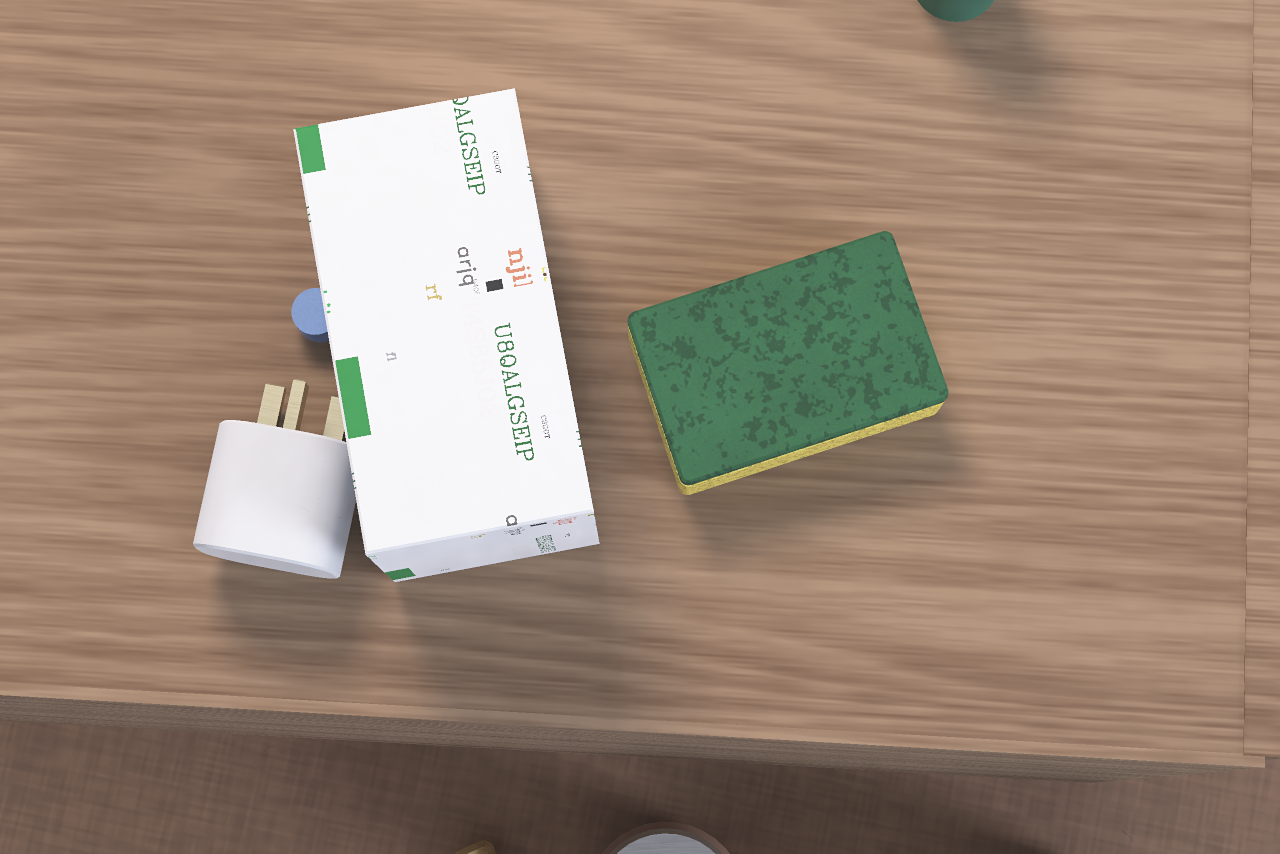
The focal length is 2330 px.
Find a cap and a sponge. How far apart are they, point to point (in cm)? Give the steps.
Cap: pixel (310, 315), depth ≈ 76.4 cm
Sponge: pixel (786, 362), depth ≈ 74.4 cm
Offset in the image plane ≈ 15.5 cm
Depth offset = 76.4 − 74.4 = 2.0 cm
Distance = √(offset in the image plane² + depth offset²) = √(15.5² + 2.0²) = 15.6 cm
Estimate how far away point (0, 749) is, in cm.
105.4
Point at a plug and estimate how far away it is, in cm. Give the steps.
Pixel: (279, 490)
Edges: (265, 566), (303, 381)
Size in the image = √((303 − 265)² + (566 − 381)²) = 189 px
Actual size ≈ 6.0 cm
Depth = focal length × actual size / size in the image = 2330 × 6.0 / 189 = 74.0 cm
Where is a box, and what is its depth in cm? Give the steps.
Pixel: (445, 337)
Edges: (402, 109), (485, 564)
Size in the image = √((485 − 402)² + (564 − 109)²) = 463 px
Actual size ≈ 14.5 cm
Depth = focal length × actual size / size in the image = 2330 × 14.5 / 463 = 73.0 cm
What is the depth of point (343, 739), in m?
1.045
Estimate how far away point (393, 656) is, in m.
0.758
